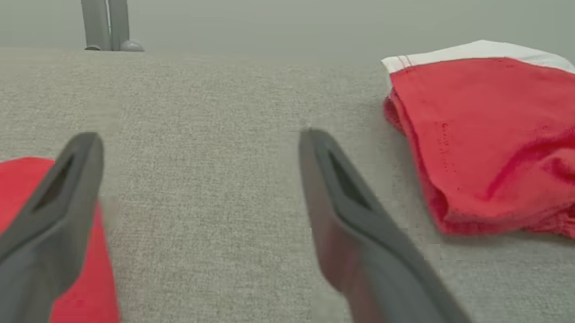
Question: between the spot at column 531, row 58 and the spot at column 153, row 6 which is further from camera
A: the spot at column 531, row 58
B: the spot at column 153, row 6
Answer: B

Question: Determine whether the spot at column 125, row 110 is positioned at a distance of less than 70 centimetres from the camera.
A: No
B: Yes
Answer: B

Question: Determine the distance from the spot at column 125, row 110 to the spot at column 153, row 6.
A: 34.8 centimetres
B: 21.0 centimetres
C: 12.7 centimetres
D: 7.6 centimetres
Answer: A

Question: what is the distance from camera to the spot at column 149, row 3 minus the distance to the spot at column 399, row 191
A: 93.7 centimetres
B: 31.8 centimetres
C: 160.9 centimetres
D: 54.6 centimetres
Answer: B

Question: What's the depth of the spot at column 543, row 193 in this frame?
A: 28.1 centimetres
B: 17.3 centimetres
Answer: A

